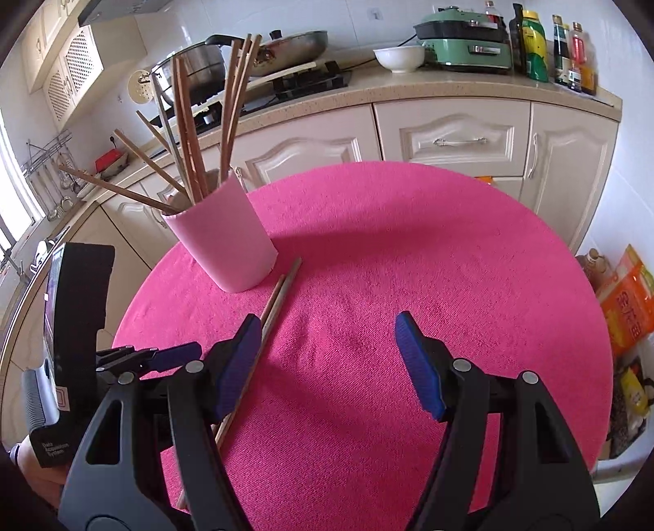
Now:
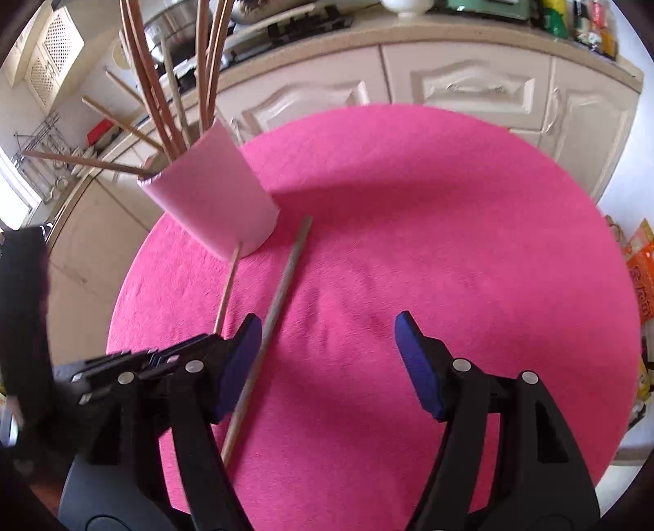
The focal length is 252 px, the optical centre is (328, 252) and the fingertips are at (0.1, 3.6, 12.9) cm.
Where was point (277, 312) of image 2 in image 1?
[270, 334]
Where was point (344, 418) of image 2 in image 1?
[326, 422]
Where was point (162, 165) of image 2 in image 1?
[183, 204]
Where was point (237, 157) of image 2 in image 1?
[246, 204]
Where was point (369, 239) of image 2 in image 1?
[353, 276]
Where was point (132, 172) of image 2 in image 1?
[153, 206]
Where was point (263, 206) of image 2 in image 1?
[265, 247]
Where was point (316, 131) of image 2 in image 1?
[314, 185]
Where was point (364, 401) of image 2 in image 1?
[346, 408]
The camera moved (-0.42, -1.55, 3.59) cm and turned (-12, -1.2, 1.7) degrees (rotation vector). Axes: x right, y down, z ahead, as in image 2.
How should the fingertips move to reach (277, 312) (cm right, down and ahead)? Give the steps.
In image 1: (270, 334)
Lens distortion: too large to triangulate
Estimated depth: about 17.0 cm
Right of the camera: about -3.6 cm
Down from the camera: about 4.2 cm
From the fingertips = (right, down, depth) - fingertips = (-3.6, 4.2, 17.0) - (0.1, 3.6, 12.9) = (-3.7, 0.6, 4.1) cm
Between the fingers? no
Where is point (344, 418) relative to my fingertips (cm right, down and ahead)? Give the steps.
In image 1: (326, 422)
Lens distortion: large, but it has little effect on this depth
Without the rotation = (326, 422) rotated by (12, 1.2, -1.7) degrees = (335, 354)
Parallax in y = 354 - 418 = -64 px
Pixels from centre = 354 - 252 = 102 px
Depth = (focal length * move down - pixels from centre * move ahead) / parallax = (252 * (-1.55) - 102 * 3.59) / (-64) = (-390.6 - 366.18) / (-64) = -756.78 / (-64) = 11.8 cm
Right of the camera: about 0.9 cm
Down from the camera: about 9.3 cm
From the fingertips = (right, down, depth) - fingertips = (0.9, 9.3, 11.8) - (0.1, 3.6, 12.9) = (0.8, 5.7, -1.1) cm
Between the fingers? no
